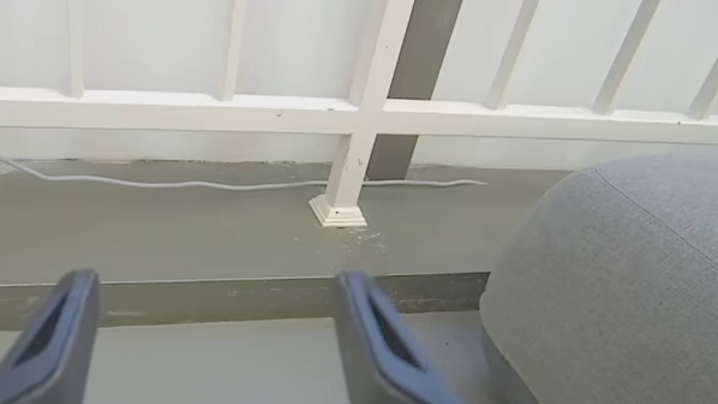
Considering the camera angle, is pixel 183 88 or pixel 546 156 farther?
pixel 546 156

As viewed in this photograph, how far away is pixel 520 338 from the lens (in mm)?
672

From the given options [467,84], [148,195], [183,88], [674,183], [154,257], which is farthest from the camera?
[467,84]

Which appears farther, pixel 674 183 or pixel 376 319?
pixel 674 183

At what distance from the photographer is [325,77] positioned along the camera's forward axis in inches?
42.01

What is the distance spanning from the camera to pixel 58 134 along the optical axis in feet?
2.915

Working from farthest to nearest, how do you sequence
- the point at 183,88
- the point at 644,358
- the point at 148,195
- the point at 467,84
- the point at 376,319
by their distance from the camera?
1. the point at 467,84
2. the point at 183,88
3. the point at 148,195
4. the point at 644,358
5. the point at 376,319

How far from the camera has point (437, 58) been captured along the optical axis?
1070 mm

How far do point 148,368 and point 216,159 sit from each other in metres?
0.455

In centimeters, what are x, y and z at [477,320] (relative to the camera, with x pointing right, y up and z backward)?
(16.5, -17.2, -91.2)

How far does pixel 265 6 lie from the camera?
0.957 metres

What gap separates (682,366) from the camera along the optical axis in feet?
1.697

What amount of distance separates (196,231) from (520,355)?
0.431m

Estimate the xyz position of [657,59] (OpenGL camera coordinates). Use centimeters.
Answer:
(49.0, 23.7, -118.1)

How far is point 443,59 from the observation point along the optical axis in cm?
107.6

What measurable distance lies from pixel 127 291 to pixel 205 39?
0.454 metres

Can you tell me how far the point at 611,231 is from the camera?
602 millimetres

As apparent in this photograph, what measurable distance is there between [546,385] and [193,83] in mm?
681

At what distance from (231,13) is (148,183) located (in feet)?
1.048

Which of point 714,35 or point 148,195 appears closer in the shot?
point 148,195

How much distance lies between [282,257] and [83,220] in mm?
284

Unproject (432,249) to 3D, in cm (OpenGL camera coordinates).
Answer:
(10.2, -7.1, -91.7)

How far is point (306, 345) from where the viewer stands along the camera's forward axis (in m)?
0.773
